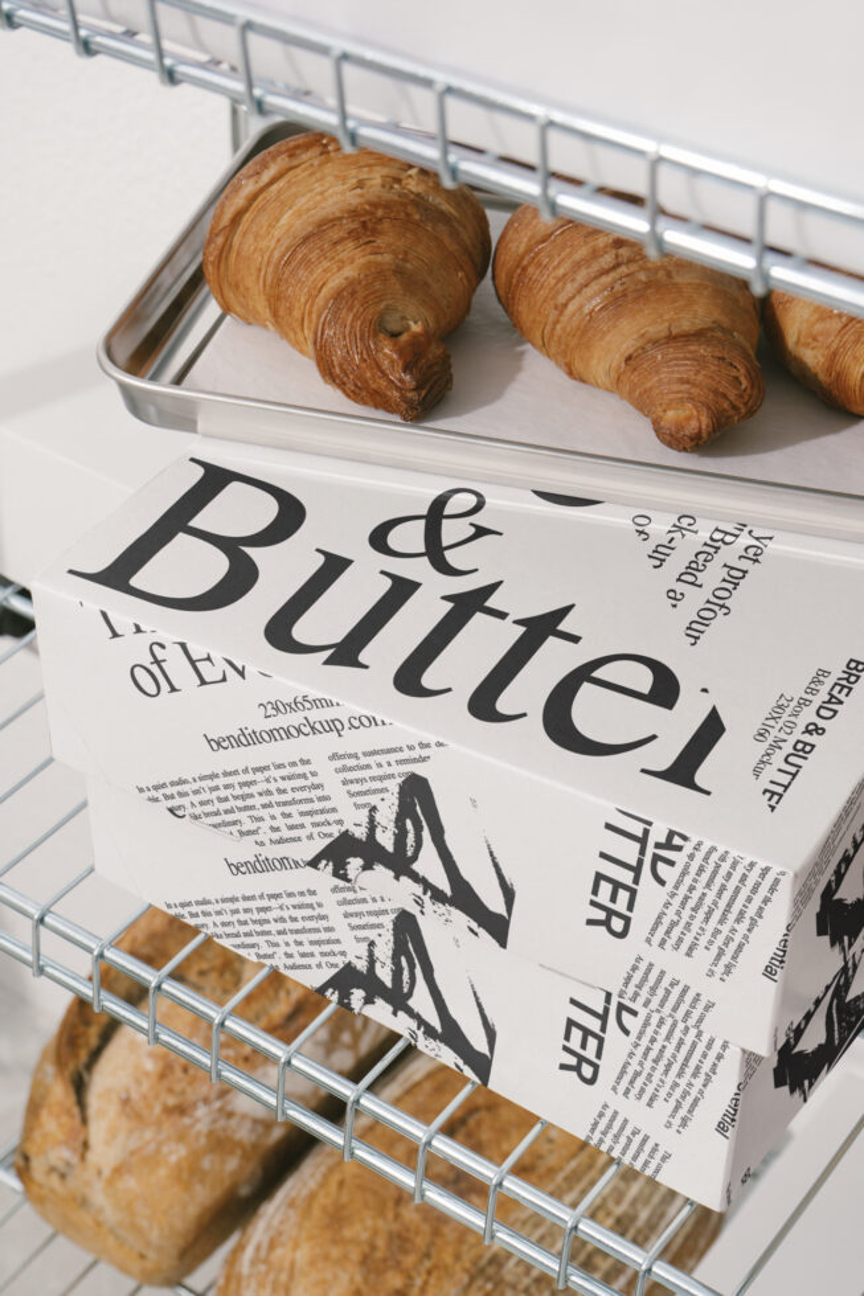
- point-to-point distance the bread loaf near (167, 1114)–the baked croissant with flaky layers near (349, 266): 38.0 centimeters
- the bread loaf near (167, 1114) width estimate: 10.6 centimeters
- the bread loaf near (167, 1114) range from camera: 83.2 centimeters
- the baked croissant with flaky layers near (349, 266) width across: 8.5 centimeters
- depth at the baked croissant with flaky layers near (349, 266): 60.8 centimeters
